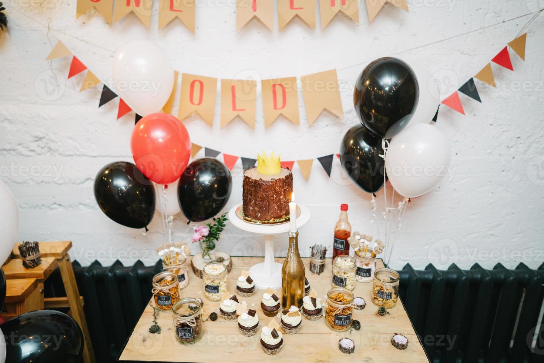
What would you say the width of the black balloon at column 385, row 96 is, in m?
Around 0.27 m.
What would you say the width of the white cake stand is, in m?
Around 0.29 m.
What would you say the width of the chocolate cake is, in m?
Around 0.17 m.
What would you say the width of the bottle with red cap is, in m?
Around 0.07 m.
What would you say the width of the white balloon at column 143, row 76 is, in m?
Around 0.22 m.
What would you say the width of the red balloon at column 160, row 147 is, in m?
Around 0.21 m.
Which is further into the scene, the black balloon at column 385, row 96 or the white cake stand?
The white cake stand.
